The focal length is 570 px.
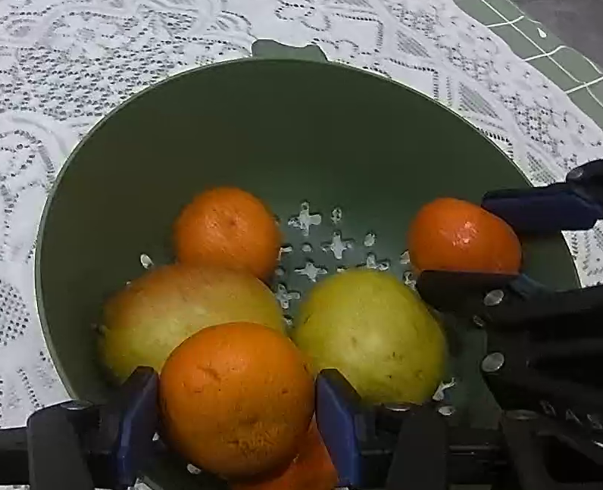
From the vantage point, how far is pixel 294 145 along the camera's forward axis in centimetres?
26.8

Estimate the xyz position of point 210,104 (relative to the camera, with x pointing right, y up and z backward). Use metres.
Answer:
(-0.038, 0.060, -0.235)

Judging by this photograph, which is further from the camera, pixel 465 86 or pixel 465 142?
pixel 465 86

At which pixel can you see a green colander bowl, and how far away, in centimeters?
[316, 121], 26.0 centimeters

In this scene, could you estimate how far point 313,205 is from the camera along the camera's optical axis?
291 mm

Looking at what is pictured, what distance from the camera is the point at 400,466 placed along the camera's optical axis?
0.08 m

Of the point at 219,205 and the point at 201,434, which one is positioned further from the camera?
the point at 219,205

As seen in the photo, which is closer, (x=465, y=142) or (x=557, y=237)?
(x=557, y=237)

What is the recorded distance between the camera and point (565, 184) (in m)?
0.20

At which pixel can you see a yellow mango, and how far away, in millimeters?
[369,338], 196 millimeters

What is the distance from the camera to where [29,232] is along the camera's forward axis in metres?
0.26

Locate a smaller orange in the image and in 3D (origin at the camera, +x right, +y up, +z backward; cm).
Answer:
(463, 236), at (6.2, 0.3, -21.0)

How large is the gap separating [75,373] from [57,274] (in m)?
0.04

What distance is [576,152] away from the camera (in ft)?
1.30

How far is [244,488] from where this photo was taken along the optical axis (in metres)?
0.17

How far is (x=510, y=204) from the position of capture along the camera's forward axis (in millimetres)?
216

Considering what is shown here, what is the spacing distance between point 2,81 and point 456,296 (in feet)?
0.98

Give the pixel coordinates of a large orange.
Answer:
(235, 398)

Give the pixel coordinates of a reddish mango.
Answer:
[186, 318]

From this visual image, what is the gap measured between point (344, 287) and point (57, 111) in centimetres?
20.9

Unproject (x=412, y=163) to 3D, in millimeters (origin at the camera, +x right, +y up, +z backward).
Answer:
(53, 39, -264)

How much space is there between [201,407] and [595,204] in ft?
0.50
